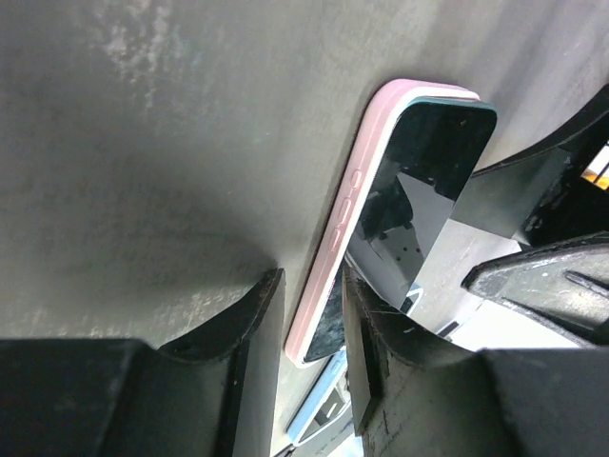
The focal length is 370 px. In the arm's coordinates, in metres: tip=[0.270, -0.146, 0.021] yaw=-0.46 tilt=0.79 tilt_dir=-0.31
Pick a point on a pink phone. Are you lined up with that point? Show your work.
Pink phone: pixel (394, 97)
Spot straight below the gripper: (293, 262)
Offset right in the image ≈ 0.039 m
Offset up in the image ≈ 0.063 m
Image right, in the arm's axes = (cos(yaw), sin(yaw)) = (cos(-0.46), sin(-0.46)) = (0.896, -0.444)
Image up, in the arm's axes = (-sin(yaw), cos(yaw)) = (0.444, 0.896)
Move = offset right × image right + offset up × image up = 0.039 × (0.896, -0.444) + 0.063 × (0.444, 0.896) = (0.063, 0.039) m
Goal = tip + move = (0.270, -0.146) + (0.063, 0.039) = (0.333, -0.107) m
Length of the move = √(0.063² + 0.039²) = 0.074 m
Lined up (within 0.02 m)? 0.074 ≥ 0.02, so no
